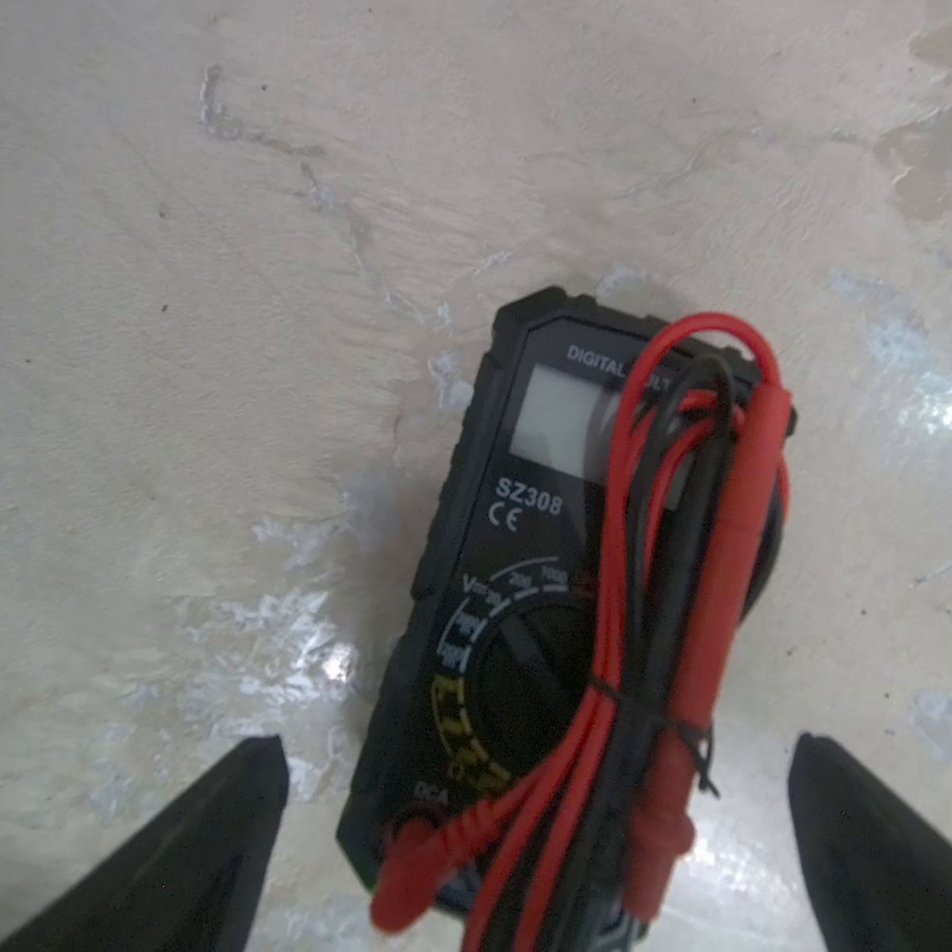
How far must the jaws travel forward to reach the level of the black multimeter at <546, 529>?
2.8cm

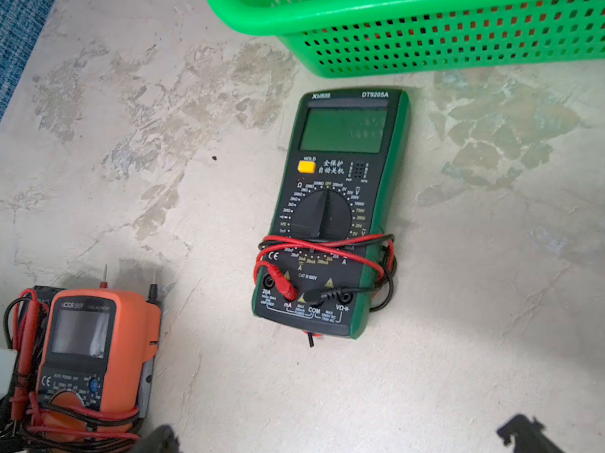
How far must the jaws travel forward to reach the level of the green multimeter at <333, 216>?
15.9cm

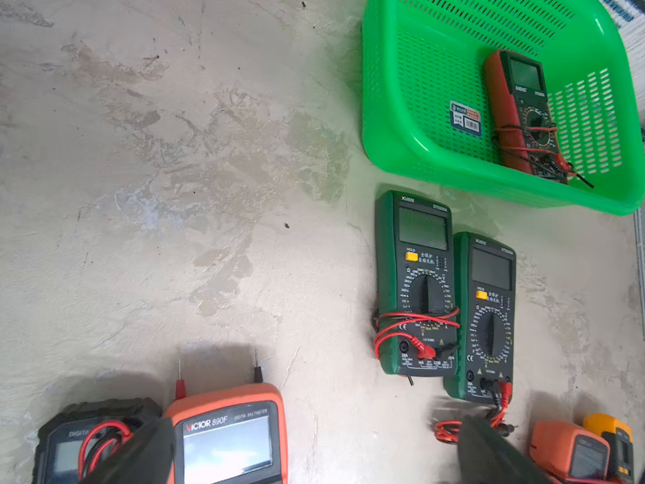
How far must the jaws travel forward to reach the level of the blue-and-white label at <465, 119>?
36.1cm

